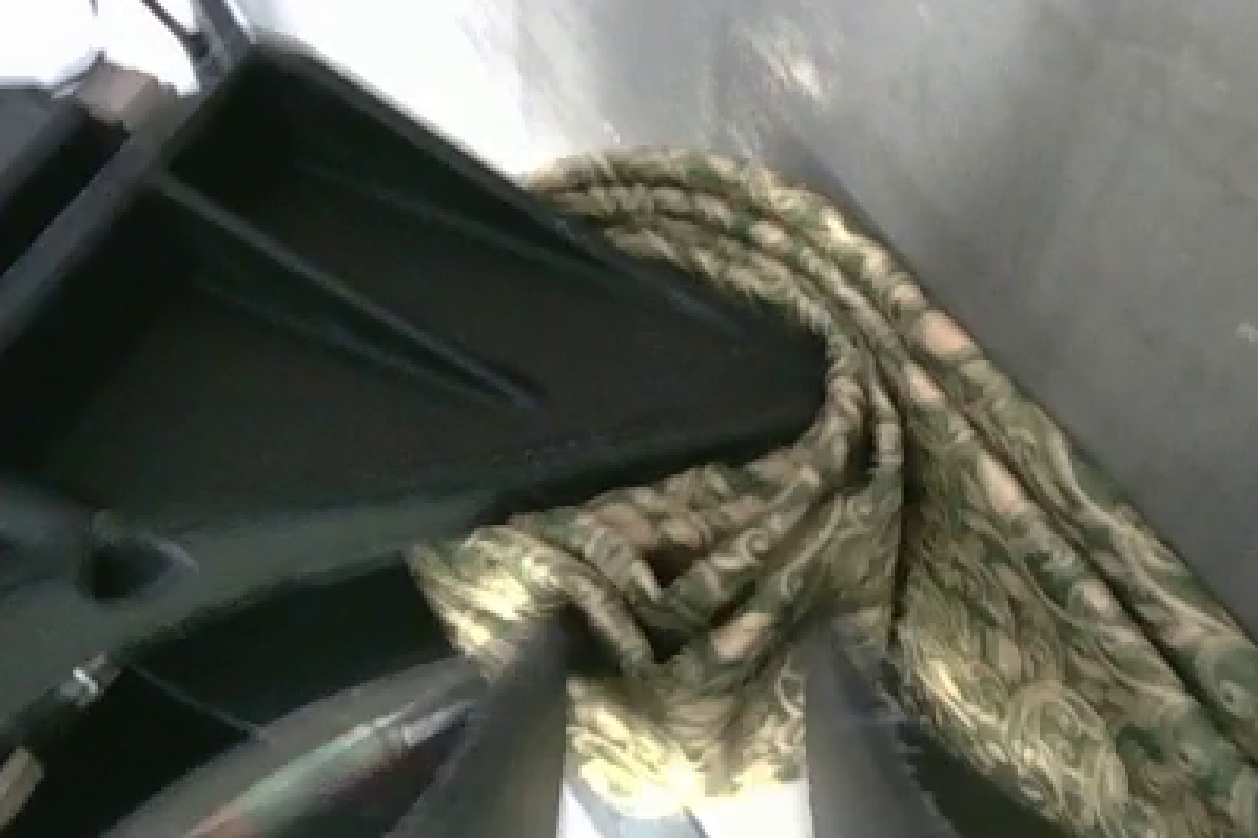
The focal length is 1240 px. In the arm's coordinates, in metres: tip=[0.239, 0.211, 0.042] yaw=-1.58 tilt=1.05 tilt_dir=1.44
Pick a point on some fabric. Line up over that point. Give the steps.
Fabric: pixel (1050, 640)
Spot straight below the gripper: (895, 533)
Offset right in the picture ≈ 0.032 m
Offset up in the picture ≈ 0.017 m, ignoring height (the point only appears below the landing spot because of the viewpoint)
Picture right, in the arm's axes = (cos(yaw), sin(yaw)) = (cos(-1.58), sin(-1.58)) = (-0.009, -1.000)
Picture up, in the arm's axes = (-sin(yaw), cos(yaw)) = (1.000, -0.009)
Move = offset right * picture right + offset up * picture up = 0.032 * (-0.009, -1.000) + 0.017 * (1.000, -0.009) = (0.017, -0.032) m
New position = tip + move = (0.239, 0.211) + (0.017, -0.032) = (0.256, 0.179) m
Length of the move = sqrt(0.017^2 + (-0.032)^2) = 0.036 m
Lined up to begin with (within 0.02 m)? 0.036 >= 0.02, so no
